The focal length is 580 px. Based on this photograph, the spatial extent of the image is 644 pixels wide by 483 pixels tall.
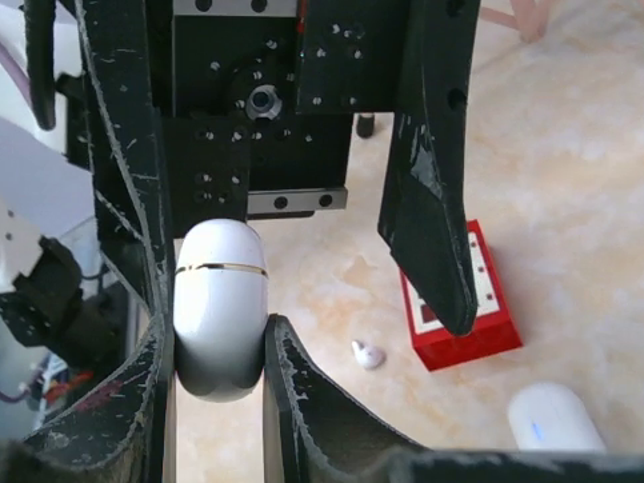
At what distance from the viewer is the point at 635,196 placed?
43.4cm

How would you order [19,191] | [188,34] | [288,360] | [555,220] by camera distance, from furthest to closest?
[19,191]
[555,220]
[188,34]
[288,360]

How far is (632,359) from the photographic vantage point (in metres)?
0.36

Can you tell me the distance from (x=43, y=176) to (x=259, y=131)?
0.67 m

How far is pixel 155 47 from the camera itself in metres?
0.20

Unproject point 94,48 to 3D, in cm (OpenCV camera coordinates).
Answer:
(-7.2, -6.1, 17.5)

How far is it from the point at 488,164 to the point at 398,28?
1.070ft

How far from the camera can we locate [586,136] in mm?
493

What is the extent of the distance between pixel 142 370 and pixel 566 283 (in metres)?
0.37

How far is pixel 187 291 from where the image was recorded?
12.7 centimetres

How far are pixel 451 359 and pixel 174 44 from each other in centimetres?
28.4

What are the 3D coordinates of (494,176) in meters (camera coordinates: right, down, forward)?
(0.142, -0.054, 0.510)

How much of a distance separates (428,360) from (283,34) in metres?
0.26

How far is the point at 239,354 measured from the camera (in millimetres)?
112

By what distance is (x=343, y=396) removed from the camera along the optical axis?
9.2 cm

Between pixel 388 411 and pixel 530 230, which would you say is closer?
pixel 388 411

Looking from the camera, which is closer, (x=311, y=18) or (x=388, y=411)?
(x=311, y=18)

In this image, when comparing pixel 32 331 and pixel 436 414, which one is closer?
pixel 436 414

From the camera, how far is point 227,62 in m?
0.21

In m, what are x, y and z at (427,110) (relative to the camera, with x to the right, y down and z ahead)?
(0.035, -0.045, 0.204)

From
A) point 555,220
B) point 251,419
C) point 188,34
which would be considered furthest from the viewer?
point 555,220

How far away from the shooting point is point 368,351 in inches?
16.97

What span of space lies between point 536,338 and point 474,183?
0.17 meters
